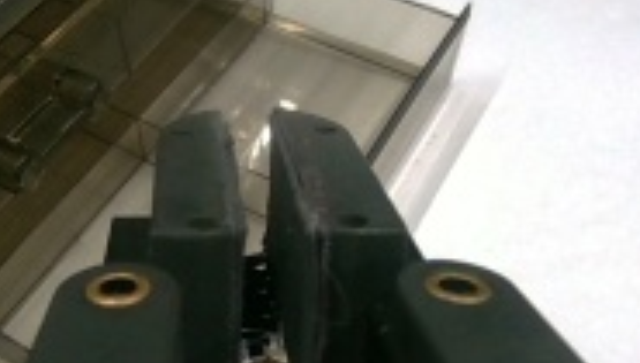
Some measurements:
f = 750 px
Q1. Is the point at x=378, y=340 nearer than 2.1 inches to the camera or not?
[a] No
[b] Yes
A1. a

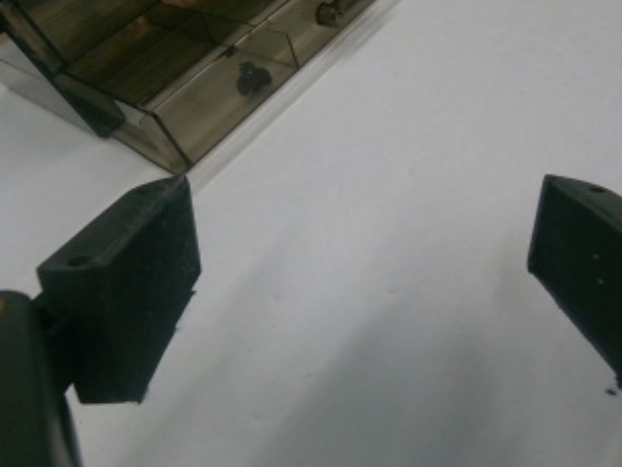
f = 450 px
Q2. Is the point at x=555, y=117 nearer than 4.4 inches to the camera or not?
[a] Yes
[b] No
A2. b

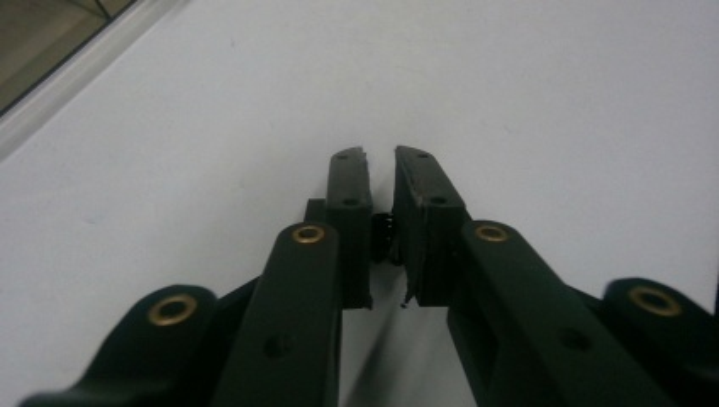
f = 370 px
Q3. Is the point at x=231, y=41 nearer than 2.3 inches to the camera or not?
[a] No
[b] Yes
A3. a

